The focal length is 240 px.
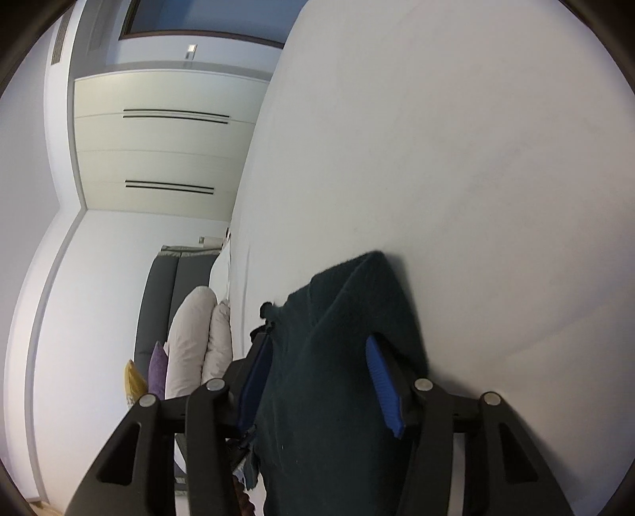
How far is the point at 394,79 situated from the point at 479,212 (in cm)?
11.6

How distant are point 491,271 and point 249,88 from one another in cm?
246.3

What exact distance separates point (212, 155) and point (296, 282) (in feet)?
8.165

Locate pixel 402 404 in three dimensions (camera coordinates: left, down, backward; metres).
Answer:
(-0.028, 0.044, -0.071)

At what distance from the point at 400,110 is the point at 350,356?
0.152 metres

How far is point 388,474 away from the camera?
0.091 m

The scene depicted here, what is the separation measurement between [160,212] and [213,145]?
1107mm

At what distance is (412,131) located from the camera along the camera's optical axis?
0.111m

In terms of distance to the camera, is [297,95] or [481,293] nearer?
[481,293]

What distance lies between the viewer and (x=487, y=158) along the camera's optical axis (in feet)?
0.232

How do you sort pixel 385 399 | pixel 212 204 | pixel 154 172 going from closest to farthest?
pixel 385 399 → pixel 154 172 → pixel 212 204

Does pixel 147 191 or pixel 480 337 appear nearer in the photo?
pixel 480 337

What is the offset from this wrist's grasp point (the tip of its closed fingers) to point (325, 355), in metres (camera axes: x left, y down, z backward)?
(-0.003, 0.014, -0.021)

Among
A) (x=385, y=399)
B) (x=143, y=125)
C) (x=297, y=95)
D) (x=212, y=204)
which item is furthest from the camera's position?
(x=212, y=204)

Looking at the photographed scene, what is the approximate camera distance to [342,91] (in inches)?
7.54

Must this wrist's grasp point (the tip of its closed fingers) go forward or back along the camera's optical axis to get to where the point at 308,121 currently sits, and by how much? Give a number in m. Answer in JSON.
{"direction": "forward", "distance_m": 0.154}

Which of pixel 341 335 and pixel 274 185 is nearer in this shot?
pixel 341 335

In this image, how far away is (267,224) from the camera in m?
0.462

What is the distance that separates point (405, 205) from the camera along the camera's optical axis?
0.120m

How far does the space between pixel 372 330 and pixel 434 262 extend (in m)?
0.048

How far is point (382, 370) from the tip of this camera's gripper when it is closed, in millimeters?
44

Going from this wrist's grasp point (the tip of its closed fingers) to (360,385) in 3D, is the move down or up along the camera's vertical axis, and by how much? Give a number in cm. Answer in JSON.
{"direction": "down", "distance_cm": 2.6}

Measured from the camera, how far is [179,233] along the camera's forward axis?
8.167 ft

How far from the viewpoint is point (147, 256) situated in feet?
7.086

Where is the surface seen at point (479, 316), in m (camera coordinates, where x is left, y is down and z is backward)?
(-0.061, 0.016, -0.078)

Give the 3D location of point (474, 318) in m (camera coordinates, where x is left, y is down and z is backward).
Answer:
(-0.060, 0.017, -0.080)

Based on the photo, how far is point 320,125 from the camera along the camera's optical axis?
0.239m
